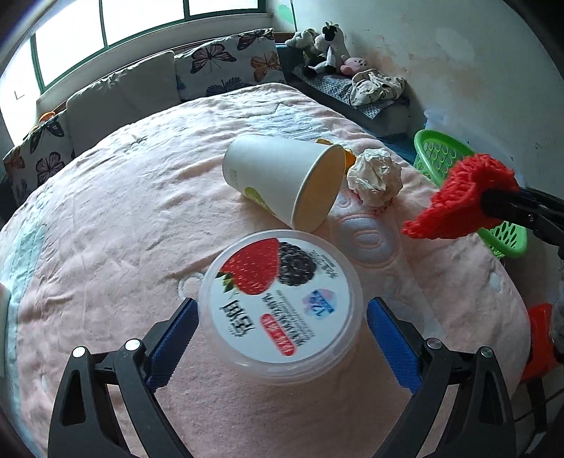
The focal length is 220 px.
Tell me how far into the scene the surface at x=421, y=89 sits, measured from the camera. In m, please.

0.675 m

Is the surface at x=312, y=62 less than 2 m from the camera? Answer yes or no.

Yes

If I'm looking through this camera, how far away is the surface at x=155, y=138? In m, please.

0.276 m

